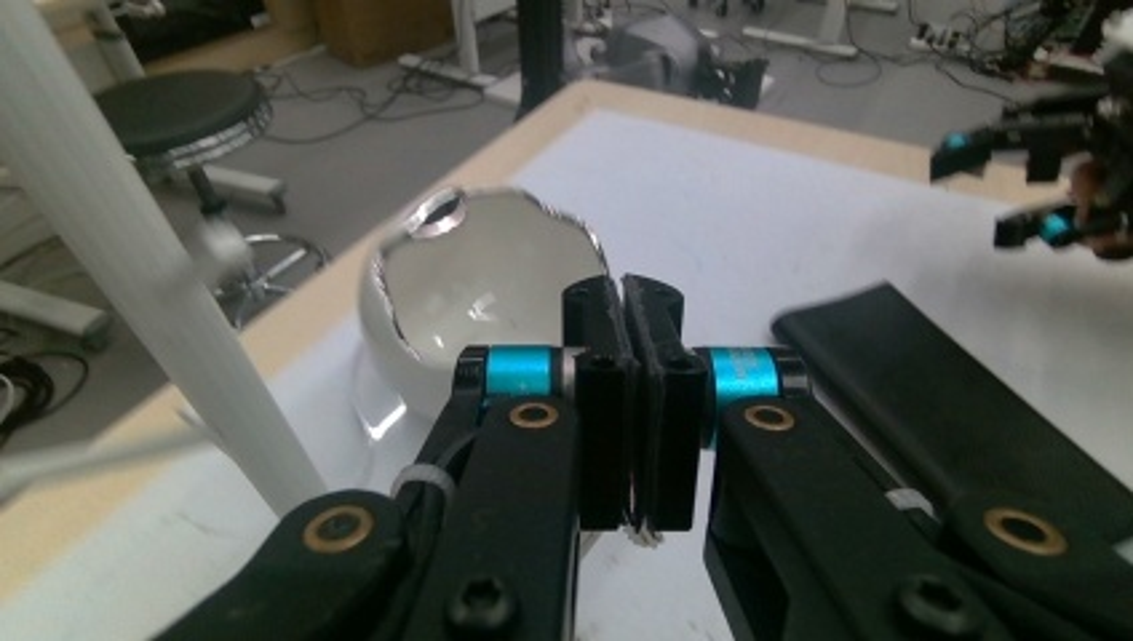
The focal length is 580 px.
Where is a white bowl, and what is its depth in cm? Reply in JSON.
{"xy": [476, 260], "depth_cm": 32.5}
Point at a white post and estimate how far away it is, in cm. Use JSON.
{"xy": [60, 150], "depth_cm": 12.2}
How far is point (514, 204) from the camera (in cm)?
33.3
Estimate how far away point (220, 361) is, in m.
0.166
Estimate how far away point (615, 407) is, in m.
0.085
